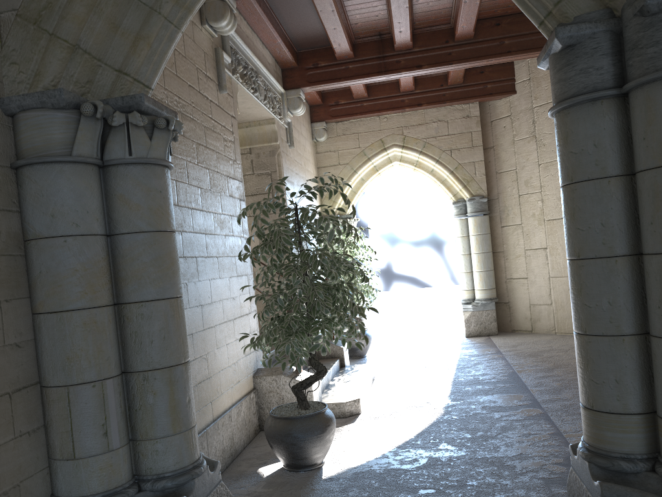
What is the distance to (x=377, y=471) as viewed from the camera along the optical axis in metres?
3.03

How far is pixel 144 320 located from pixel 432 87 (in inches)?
239

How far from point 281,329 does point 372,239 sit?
6.29 m

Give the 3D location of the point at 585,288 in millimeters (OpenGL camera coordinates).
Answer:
(771, -42, -1735)

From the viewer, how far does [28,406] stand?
178 cm

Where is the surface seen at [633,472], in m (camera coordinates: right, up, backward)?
(0.88, -0.57, -1.67)

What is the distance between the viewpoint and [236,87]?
14.1 feet

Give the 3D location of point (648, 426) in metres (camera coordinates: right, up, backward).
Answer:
(0.93, -0.44, -1.67)

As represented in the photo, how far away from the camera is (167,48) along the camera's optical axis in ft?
6.44

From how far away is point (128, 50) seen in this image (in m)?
1.91

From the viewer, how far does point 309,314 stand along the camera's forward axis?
2.98 metres

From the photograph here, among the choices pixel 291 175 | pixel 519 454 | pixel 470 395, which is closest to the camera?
pixel 519 454

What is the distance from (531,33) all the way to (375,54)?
59.0 inches

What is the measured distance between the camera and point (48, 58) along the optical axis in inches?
70.0

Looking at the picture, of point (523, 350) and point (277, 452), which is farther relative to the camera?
point (523, 350)

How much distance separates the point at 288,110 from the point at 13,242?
14.7 ft

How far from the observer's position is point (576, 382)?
14.6 feet

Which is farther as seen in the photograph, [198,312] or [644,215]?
[198,312]

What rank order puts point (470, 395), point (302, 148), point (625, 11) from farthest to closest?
point (302, 148)
point (470, 395)
point (625, 11)

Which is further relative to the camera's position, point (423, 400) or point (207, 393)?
point (423, 400)

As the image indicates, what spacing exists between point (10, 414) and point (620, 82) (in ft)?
6.66

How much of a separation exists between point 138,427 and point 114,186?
31.9 inches

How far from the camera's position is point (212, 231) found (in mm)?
3502
